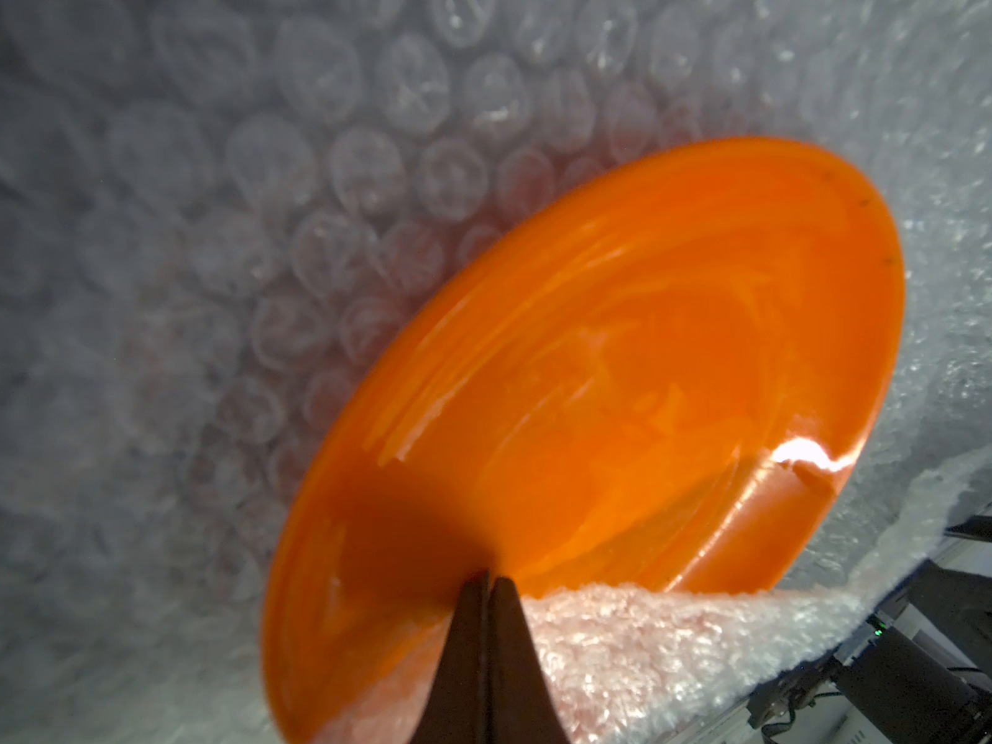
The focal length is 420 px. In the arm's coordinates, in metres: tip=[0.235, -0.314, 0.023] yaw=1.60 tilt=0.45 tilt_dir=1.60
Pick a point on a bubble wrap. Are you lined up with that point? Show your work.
Bubble wrap: at (183, 192)
Spot straight below the gripper: (460, 579)
Offset right in the image ≈ -0.034 m
Offset up in the image ≈ 0.083 m
Image right, in the arm's axes = (cos(yaw), sin(yaw)) = (cos(1.60), sin(1.60)) = (-0.029, 1.000)
Image up, in the arm's axes = (-sin(yaw), cos(yaw)) = (-1.000, -0.029)
Move = offset right × image right + offset up × image up = -0.034 × (-0.029, 1.000) + 0.083 × (-1.000, -0.029) = (-0.082, -0.036) m
Goal = tip + move = (0.235, -0.314) + (-0.082, -0.036) = (0.153, -0.350) m
Length of the move = √((-0.082)² + (-0.036)²) = 0.090 m
Lined up (within 0.02 m)? 0.090 ≥ 0.02, so no
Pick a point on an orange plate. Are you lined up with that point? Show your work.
Orange plate: at (615, 413)
Spot straight below the gripper: (460, 579)
Offset right in the image ≈ 0.033 m
Offset up in the image ≈ 0.040 m
Image right, in the arm's axes = (cos(yaw), sin(yaw)) = (cos(1.60), sin(1.60)) = (-0.029, 1.000)
Image up, in the arm's axes = (-sin(yaw), cos(yaw)) = (-1.000, -0.029)
Move = offset right × image right + offset up × image up = 0.033 × (-0.029, 1.000) + 0.040 × (-1.000, -0.029) = (-0.041, 0.032) m
Goal = tip + move = (0.235, -0.314) + (-0.041, 0.032) = (0.194, -0.282) m
Length of the move = √((-0.041)² + 0.032²) = 0.052 m
Lined up (within 0.02 m)? 0.052 ≥ 0.02, so no
